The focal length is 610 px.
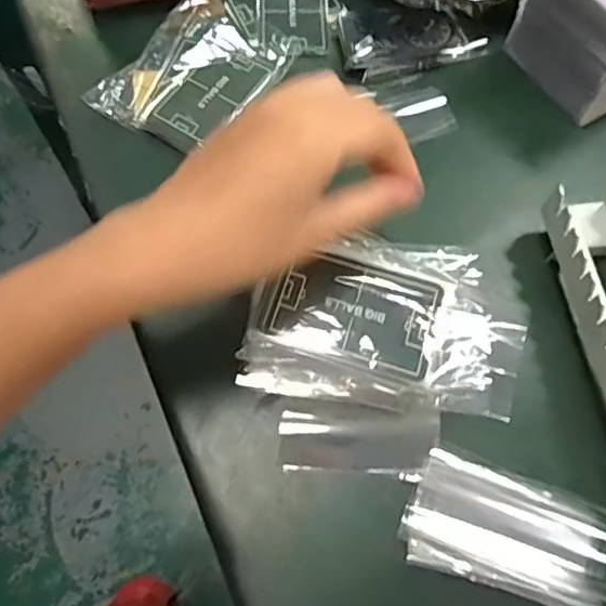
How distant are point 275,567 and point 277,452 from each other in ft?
0.184

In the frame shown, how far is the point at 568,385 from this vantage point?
14.57 inches

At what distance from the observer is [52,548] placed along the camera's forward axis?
3.366 ft

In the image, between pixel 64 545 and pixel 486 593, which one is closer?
pixel 486 593

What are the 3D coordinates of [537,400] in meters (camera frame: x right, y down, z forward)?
(0.137, 0.055, 0.371)

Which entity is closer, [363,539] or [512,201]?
[363,539]

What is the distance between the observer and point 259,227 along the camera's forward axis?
245mm

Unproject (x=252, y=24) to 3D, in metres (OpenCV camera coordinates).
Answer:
(-0.040, -0.221, 0.459)

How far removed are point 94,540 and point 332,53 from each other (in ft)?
2.909

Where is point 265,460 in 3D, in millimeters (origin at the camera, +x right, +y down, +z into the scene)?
(-21, 85, 352)

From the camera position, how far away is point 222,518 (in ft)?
1.128

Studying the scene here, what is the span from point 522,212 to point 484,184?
0.103ft

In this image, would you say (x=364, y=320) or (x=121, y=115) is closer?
(x=364, y=320)

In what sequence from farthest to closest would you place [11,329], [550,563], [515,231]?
1. [515,231]
2. [550,563]
3. [11,329]

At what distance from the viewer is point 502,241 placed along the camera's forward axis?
1.305ft

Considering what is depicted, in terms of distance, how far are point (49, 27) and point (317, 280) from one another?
0.317m

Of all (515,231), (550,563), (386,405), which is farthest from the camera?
(515,231)

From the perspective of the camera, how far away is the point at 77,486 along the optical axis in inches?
41.75

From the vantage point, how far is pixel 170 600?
0.962m

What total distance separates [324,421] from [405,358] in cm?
6.7

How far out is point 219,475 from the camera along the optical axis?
1.147 feet

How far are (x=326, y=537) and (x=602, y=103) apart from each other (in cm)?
33.3

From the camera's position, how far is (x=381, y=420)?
0.358m
